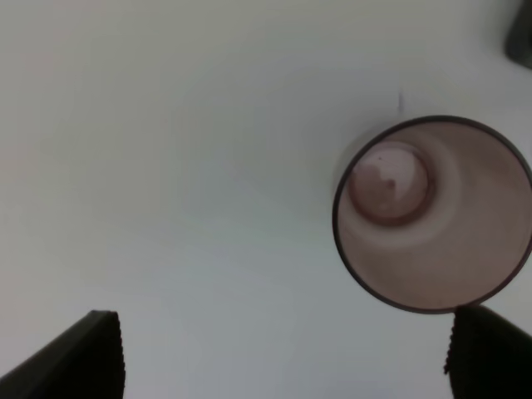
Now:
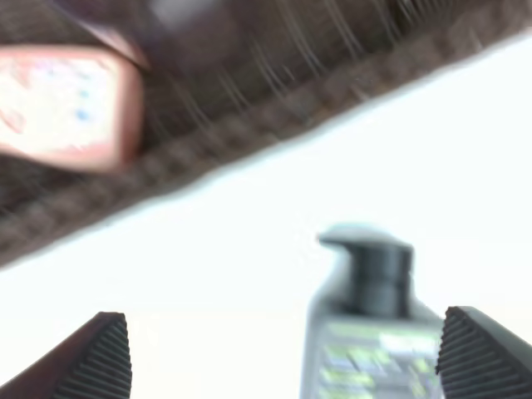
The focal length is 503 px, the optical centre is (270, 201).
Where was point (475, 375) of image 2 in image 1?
on the gripper
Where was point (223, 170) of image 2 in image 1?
out of view
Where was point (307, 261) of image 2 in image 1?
out of view
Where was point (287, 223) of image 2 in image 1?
out of view
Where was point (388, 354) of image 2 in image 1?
out of view
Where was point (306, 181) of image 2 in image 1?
out of view
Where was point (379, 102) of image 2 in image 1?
out of view
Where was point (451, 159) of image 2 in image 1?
out of view
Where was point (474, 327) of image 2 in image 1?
on the gripper
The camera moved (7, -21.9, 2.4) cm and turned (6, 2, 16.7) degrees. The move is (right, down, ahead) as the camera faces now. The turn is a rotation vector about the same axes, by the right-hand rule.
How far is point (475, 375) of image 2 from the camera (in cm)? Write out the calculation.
Same point in image 1: it moves with the camera, so can't triangulate
Estimated depth: about 10.5 cm
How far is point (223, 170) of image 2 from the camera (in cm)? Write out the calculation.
Same point in image 1: out of view, so can't triangulate
Estimated depth: about 23.1 cm
